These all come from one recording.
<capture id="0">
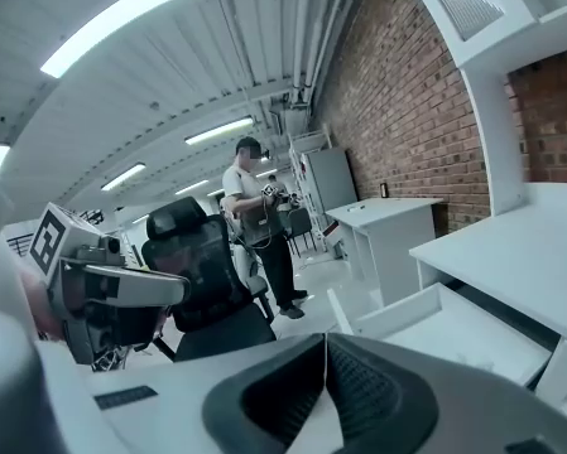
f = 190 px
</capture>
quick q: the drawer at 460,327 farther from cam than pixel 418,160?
no

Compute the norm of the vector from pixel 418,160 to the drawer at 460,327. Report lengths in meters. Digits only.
1.18

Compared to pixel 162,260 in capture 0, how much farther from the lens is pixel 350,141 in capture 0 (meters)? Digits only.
1.15

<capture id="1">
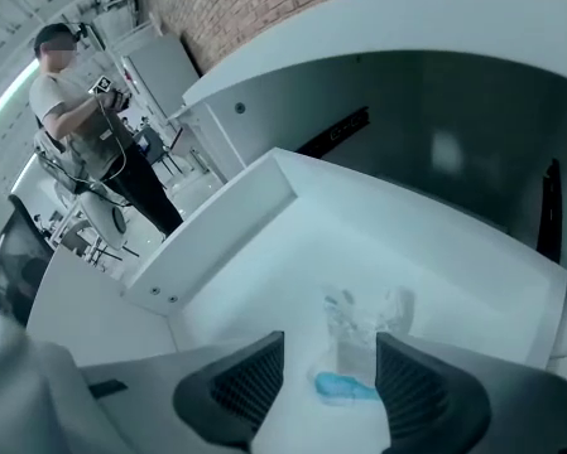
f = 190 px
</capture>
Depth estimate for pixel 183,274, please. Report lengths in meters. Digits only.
0.24

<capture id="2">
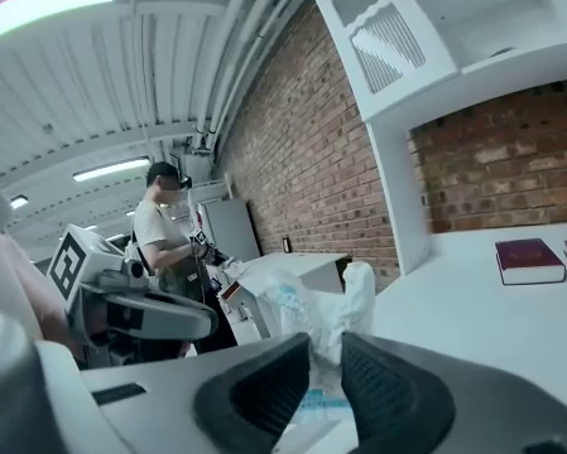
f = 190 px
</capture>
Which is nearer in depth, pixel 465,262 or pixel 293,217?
pixel 465,262

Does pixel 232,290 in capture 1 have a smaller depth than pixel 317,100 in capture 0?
yes

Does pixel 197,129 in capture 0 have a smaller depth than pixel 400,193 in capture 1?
no

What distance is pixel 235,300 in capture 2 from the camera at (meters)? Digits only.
1.70

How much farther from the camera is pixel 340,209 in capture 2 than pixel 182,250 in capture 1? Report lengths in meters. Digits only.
0.90

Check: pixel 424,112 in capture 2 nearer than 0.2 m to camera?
no

